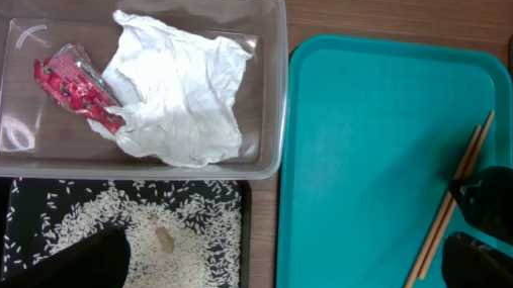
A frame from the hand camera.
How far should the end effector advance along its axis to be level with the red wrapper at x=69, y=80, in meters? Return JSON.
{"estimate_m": 0.259}

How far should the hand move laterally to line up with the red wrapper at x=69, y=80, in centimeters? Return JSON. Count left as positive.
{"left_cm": 23.0}

